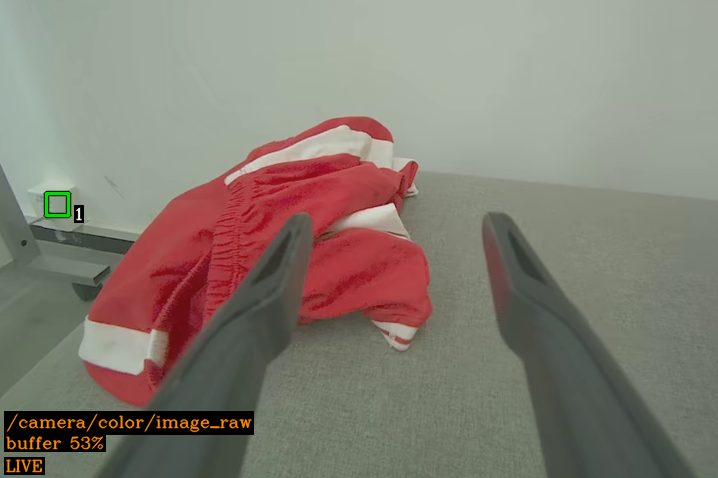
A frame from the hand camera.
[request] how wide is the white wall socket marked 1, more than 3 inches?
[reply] yes
